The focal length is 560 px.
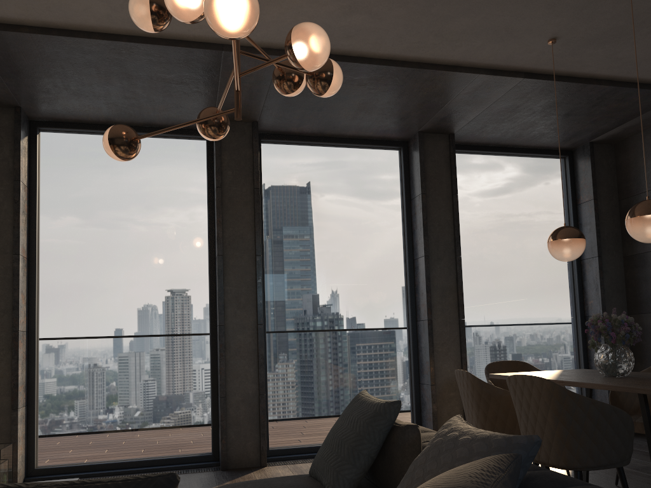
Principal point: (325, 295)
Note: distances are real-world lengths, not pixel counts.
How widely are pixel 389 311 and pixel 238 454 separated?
194cm

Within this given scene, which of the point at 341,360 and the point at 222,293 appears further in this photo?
the point at 341,360

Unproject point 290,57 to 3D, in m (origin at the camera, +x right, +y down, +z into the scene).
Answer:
(-0.15, -0.98, 2.31)

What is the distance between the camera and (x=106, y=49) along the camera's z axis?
12.1 feet

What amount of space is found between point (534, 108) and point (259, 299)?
2.93 m

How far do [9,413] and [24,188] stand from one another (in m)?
1.81

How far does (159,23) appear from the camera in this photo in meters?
2.52

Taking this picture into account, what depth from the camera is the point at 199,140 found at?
5149 mm

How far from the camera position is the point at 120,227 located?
4.91 metres

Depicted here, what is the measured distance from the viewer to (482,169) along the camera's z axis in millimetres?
5832

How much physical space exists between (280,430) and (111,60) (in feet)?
10.7

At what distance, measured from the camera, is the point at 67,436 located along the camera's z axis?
4.66 metres

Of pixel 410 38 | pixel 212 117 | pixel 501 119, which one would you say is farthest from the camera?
pixel 501 119

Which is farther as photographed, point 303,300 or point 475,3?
point 303,300

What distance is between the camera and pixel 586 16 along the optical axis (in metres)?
3.60

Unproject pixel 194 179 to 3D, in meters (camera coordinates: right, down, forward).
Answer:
(-1.19, -1.06, 5.11)

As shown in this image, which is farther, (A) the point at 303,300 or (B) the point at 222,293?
(A) the point at 303,300

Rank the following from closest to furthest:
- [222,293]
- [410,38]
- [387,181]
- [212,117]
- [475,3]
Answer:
[212,117] < [475,3] < [410,38] < [222,293] < [387,181]

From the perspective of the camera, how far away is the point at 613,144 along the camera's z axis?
593cm

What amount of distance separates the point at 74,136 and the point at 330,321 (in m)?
2.80

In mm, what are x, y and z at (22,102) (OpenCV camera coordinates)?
(-2400, -1529, 4449)

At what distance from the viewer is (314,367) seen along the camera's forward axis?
5.22 metres

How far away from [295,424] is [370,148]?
9.08 ft
